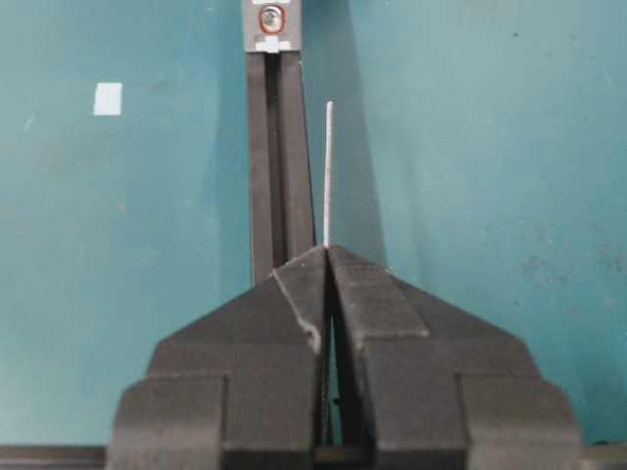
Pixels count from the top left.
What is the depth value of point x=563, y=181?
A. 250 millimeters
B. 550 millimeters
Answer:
A
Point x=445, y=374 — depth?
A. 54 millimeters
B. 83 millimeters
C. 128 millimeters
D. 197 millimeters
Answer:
B
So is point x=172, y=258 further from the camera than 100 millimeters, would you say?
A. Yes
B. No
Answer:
A
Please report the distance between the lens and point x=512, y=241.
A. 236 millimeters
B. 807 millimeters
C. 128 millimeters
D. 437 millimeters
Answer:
A
